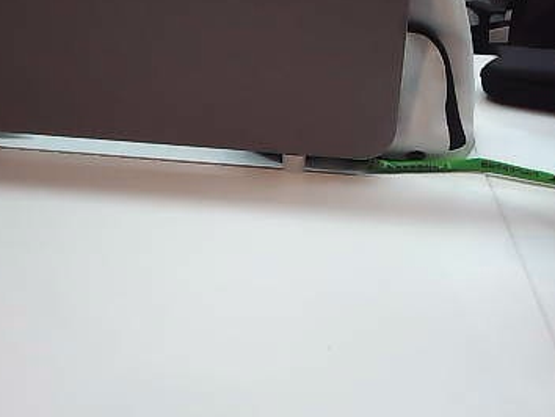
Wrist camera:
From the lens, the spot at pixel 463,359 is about 17.8 inches away.
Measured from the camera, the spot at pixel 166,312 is 19.1 inches away.
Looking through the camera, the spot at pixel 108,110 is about 28.7 inches away.
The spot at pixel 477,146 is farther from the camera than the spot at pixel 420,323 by 14.0 inches.
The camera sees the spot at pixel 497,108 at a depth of 39.7 inches.
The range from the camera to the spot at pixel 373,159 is 29.4 inches.
